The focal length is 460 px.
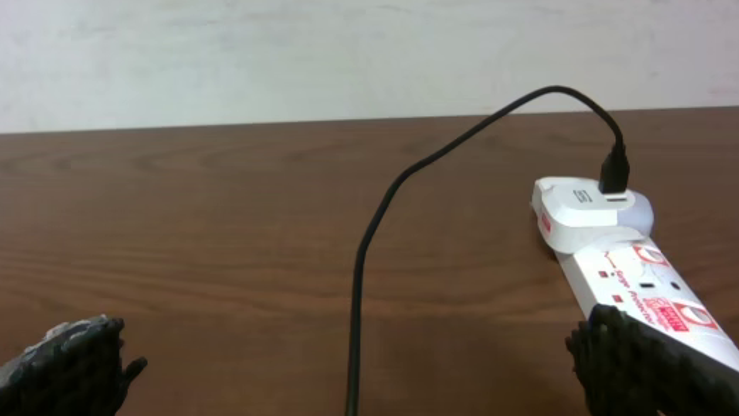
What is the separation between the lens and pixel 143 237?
0.419 m

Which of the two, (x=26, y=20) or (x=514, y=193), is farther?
(x=26, y=20)

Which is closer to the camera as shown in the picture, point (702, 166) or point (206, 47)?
point (702, 166)

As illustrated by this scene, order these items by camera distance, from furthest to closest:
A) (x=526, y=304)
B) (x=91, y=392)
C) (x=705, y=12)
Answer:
(x=705, y=12)
(x=526, y=304)
(x=91, y=392)

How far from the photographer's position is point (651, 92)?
0.591 metres

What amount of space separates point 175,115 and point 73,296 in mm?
336

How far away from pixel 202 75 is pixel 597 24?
496 mm

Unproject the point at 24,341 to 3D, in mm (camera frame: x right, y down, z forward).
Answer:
(-253, 98, 323)

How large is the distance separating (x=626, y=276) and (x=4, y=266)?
0.505 metres

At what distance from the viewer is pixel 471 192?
17.57 inches

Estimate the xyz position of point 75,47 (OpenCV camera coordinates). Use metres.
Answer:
(-0.391, -0.213, 0.575)

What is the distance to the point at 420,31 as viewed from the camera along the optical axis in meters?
0.559

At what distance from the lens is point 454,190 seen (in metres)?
0.451

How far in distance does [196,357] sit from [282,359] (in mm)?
60

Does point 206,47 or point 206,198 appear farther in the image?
point 206,47

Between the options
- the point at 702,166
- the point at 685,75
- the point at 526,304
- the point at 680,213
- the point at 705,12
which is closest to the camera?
the point at 526,304

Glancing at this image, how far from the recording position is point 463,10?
54.3cm

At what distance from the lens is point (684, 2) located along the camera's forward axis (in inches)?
20.83

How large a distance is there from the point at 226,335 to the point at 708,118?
565mm

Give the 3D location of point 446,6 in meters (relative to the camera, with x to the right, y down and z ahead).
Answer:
(0.090, -0.239, 0.541)

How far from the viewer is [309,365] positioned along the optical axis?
29.4 centimetres

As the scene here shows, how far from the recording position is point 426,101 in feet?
1.995

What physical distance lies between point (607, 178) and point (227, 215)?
0.327 meters
